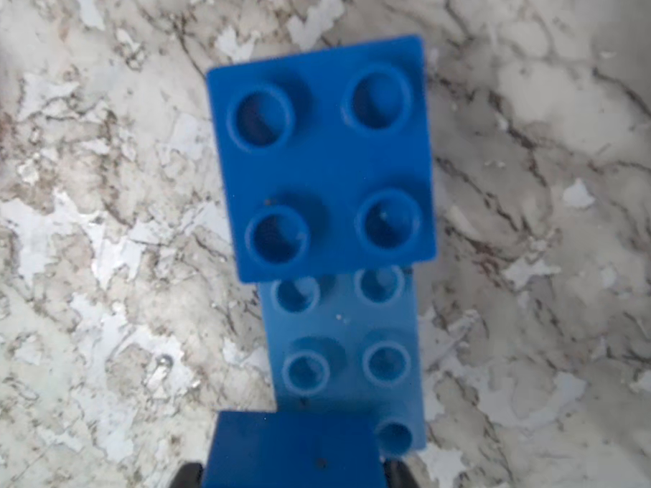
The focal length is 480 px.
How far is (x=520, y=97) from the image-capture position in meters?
0.11

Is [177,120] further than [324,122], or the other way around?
[177,120]

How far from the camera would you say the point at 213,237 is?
0.11 meters

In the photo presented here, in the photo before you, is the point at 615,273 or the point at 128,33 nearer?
the point at 128,33

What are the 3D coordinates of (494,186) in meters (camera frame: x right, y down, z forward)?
(0.038, -0.013, 0.114)

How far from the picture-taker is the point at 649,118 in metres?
0.11

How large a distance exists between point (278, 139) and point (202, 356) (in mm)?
72

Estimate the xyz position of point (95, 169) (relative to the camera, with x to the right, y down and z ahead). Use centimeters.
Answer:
(-5.4, -1.6, 10.7)

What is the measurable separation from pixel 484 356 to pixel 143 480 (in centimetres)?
9.6

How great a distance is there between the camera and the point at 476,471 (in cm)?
13.5

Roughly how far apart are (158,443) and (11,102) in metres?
0.09

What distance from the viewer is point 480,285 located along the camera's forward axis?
0.12m

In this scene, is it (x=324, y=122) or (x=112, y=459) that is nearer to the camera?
(x=324, y=122)

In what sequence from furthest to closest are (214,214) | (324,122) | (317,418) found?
(214,214)
(317,418)
(324,122)

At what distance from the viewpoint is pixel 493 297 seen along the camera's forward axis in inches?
4.78

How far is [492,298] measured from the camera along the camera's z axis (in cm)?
12.2

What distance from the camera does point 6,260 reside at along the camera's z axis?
0.366 feet

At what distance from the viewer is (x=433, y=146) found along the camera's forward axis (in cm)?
11.0

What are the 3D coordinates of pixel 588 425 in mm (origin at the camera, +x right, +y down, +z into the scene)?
(66, 43, 133)

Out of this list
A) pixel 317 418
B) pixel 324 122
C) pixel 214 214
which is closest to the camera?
pixel 324 122

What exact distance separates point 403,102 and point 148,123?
6.4 cm

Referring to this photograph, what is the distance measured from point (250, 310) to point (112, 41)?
0.215ft

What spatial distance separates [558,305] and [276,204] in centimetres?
8.4
